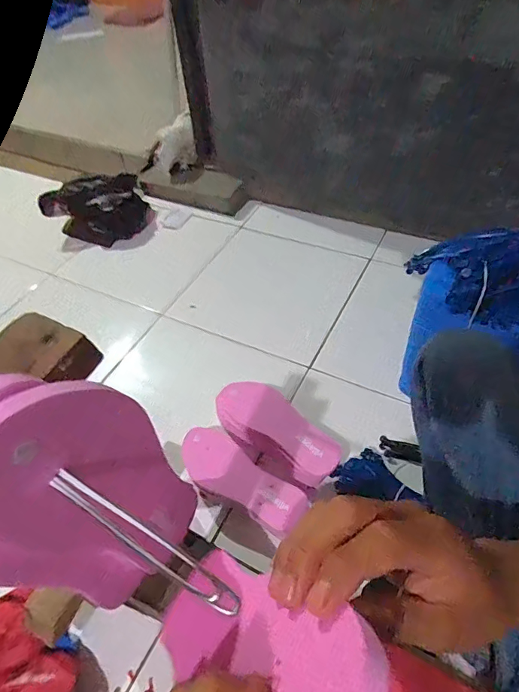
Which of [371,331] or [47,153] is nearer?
[371,331]

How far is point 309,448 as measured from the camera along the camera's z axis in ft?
2.29

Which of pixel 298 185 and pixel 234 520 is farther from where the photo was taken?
pixel 298 185

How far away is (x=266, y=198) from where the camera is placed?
1234 mm

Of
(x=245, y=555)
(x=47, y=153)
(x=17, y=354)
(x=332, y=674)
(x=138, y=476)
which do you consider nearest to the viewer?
(x=332, y=674)

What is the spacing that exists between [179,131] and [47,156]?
75.8cm

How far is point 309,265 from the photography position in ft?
3.92

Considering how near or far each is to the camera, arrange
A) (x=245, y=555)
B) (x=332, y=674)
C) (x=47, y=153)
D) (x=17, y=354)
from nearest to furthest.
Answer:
(x=332, y=674) → (x=17, y=354) → (x=245, y=555) → (x=47, y=153)

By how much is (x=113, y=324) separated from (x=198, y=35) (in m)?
0.73

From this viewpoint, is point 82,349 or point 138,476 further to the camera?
point 138,476

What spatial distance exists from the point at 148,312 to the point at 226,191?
0.45m

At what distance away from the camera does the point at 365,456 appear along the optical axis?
722 millimetres

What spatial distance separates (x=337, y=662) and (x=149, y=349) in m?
0.98

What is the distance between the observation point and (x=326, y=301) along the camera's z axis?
1230 millimetres

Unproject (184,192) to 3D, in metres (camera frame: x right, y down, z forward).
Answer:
(-0.231, -0.475, 1.309)

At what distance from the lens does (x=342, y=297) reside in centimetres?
118.8

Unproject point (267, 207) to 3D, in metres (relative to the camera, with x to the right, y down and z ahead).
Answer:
(0.023, -0.407, 1.250)

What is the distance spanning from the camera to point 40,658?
56.1cm

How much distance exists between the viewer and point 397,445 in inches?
29.94

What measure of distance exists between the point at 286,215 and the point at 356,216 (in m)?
0.20

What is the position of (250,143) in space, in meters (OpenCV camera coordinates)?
(-0.023, -0.541, 1.131)

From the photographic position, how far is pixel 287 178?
3.786 feet

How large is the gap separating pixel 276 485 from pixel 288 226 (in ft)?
2.65
